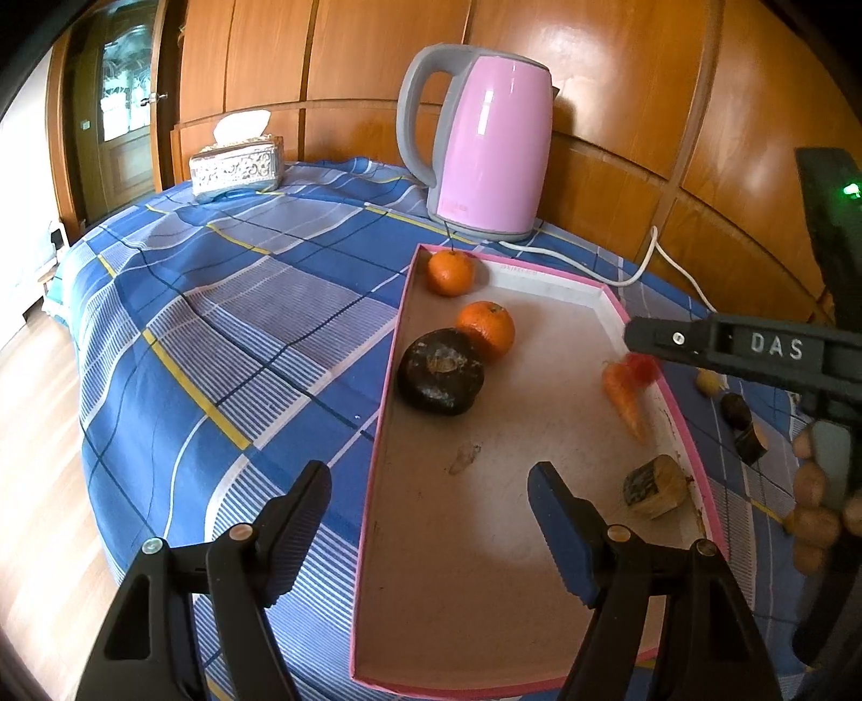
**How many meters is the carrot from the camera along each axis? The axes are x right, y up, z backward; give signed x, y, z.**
(0.135, -0.017, -0.199)

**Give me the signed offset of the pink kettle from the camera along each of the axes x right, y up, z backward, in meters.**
(0.064, 0.254, -0.299)

